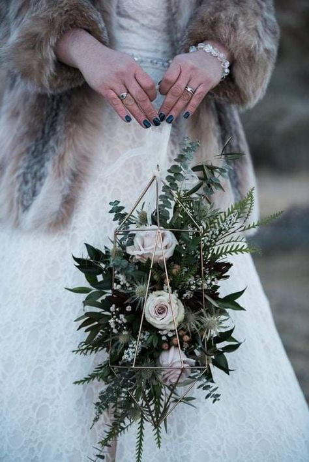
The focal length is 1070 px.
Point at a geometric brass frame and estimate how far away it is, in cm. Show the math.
Position in the image: (158, 243)
Edges: (154, 175), (160, 423)
Size in the image = √((160 − 154)² + (423 − 175)²) = 248 px
True size ≈ 34.6 cm
Depth = focal length × true size ÷ size in the image = 1070 × 34.6 ÷ 248 = 149.3 cm
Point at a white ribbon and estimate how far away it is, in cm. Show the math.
Position in the image: (154, 162)
Edges: (150, 223), (152, 127)
Size in the image = √((152 − 150)² + (223 − 127)²) = 96 px
True size ≈ 14.4 cm
Depth = focal length × true size ÷ size in the image = 1070 × 14.4 ÷ 96 = 160.5 cm
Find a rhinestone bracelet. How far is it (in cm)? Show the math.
Position in the image: (216, 54)
Edges: (198, 43), (229, 69)
Size in the image = √((229 − 198)² + (69 − 43)²) = 40 px
True size ≈ 6.3 cm
Depth = focal length × true size ÷ size in the image = 1070 × 6.3 ÷ 40 = 168.5 cm
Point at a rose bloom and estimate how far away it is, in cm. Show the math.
Position in the image: (149, 243)
Edges: (126, 249), (177, 241)
Size in the image = √((177 − 126)² + (249 − 241)²) = 52 px
True size ≈ 7.2 cm
Depth = focal length × true size ÷ size in the image = 1070 × 7.2 ÷ 52 = 148.2 cm
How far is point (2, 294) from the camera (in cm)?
171.1
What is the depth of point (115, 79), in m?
1.58
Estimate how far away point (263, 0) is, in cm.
177.1
